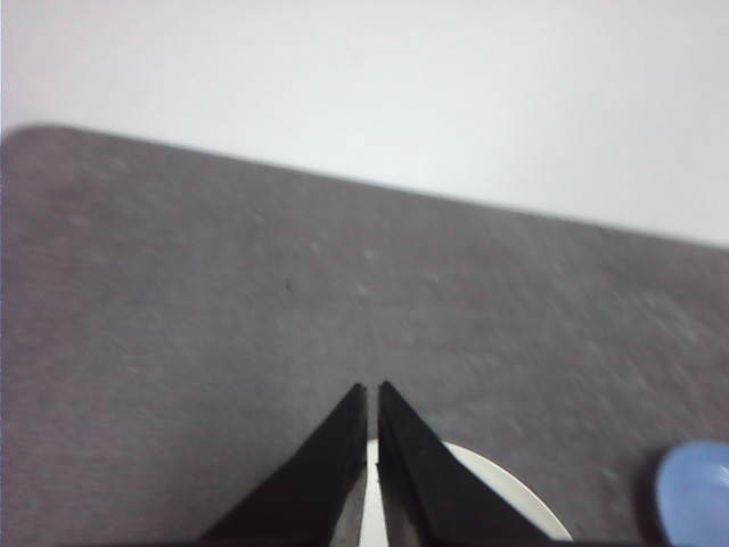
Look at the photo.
Q: Which direction, left or right, would you tug the blue plate near <696, 491> to get it farther from the middle of the image?
A: right
Q: If this photo were placed immediately to the left of another photo, would the blue plate near <696, 491> be closer to the join than to this photo's outer edge?
A: yes
